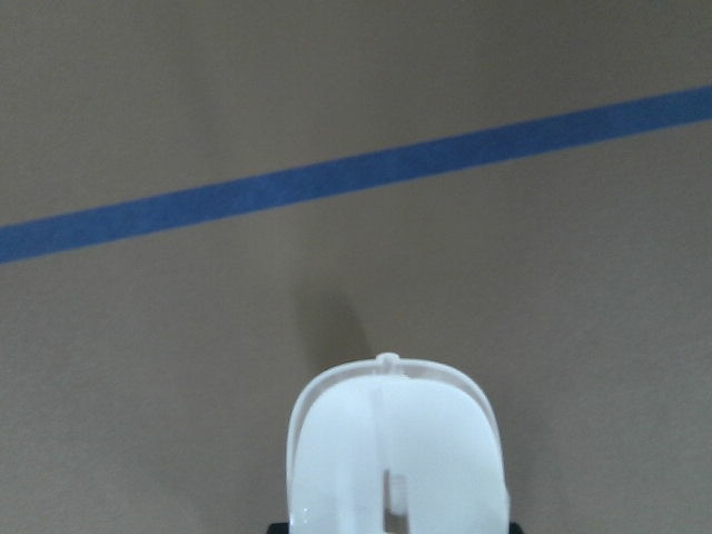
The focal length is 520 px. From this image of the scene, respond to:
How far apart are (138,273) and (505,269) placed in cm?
11.5

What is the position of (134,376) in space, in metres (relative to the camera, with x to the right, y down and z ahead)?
(-0.069, 0.034, 0.161)

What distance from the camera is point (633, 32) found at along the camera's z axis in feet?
0.514

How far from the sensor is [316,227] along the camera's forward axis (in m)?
0.159

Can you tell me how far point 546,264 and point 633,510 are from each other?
0.334ft

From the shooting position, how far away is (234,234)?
6.17 inches

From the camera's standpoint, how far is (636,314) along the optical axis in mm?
175

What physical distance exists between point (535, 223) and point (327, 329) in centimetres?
7.5

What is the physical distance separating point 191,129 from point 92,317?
6.4cm

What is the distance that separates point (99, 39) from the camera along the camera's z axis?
14.3 cm

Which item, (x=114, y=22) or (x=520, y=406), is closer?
(x=114, y=22)

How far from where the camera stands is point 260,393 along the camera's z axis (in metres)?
0.167

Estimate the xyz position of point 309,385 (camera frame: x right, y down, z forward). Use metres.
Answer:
(-0.015, 0.038, 0.168)

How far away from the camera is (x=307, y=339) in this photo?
16.5cm

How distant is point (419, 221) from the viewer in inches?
6.36

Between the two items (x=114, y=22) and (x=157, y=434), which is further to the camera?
(x=157, y=434)

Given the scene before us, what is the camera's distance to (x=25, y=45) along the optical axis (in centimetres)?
14.1

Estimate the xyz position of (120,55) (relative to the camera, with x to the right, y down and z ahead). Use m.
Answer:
(-0.066, -0.060, 0.144)

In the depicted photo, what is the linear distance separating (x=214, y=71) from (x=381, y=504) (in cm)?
12.9

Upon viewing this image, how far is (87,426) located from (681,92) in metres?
0.214
